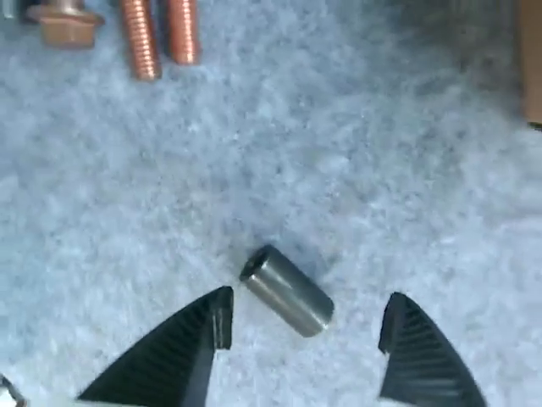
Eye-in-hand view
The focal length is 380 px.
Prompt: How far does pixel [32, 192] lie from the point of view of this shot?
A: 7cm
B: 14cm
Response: B

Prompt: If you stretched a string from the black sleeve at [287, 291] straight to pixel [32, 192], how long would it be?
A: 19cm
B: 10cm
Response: B

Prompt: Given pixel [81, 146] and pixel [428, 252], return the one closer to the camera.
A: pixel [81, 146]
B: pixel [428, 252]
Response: A

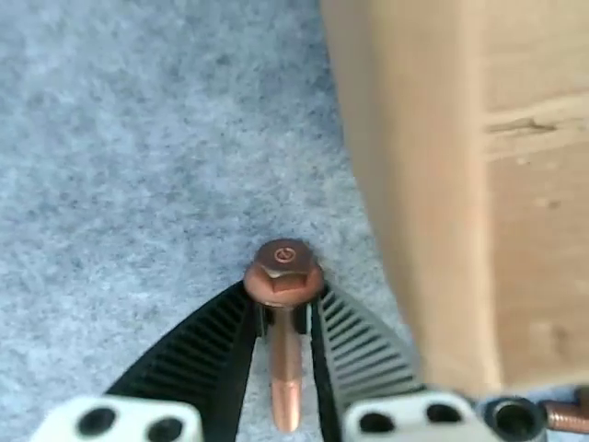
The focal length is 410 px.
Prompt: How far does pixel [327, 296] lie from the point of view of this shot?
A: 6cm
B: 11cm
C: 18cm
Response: B

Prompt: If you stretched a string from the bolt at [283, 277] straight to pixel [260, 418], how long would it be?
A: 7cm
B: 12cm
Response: A

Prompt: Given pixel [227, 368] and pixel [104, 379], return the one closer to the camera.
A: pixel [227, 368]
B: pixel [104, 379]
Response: A

